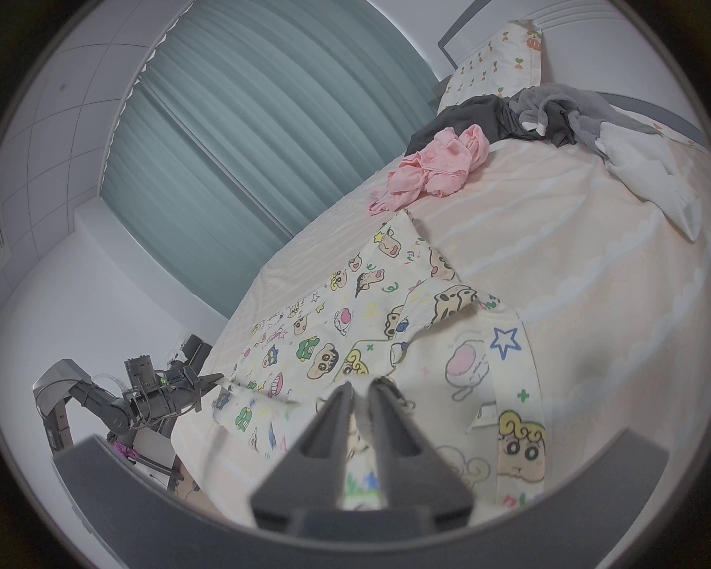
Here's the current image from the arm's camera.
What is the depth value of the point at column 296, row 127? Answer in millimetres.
1108 millimetres.
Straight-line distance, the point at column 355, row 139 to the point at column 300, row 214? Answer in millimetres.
736 millimetres.
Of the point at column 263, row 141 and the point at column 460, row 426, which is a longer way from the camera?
The point at column 263, row 141.
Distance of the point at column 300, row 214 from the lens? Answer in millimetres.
1519 millimetres.
